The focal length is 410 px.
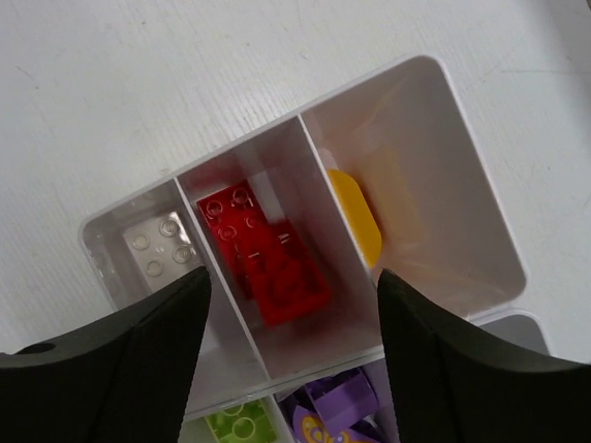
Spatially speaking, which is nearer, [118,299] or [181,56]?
[118,299]

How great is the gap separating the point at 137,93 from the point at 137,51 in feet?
0.09

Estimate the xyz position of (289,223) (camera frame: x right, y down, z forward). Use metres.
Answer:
(-0.003, 0.001, 0.219)

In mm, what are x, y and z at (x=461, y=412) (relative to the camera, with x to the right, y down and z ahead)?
(29, 33, 68)

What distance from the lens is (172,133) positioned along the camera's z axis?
250 millimetres

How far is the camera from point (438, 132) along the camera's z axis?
147 millimetres

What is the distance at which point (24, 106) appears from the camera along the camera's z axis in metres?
0.24

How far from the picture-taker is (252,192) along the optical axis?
232mm

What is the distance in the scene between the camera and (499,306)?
142 millimetres

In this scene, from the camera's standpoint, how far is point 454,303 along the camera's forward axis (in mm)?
158

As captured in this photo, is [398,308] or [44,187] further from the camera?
[44,187]

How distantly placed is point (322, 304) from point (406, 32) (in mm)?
202

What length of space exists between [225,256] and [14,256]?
121 mm

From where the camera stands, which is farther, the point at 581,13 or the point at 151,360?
the point at 581,13

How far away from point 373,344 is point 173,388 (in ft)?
0.25

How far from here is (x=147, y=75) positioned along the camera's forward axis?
24.9 cm

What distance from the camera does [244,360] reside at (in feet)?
0.63
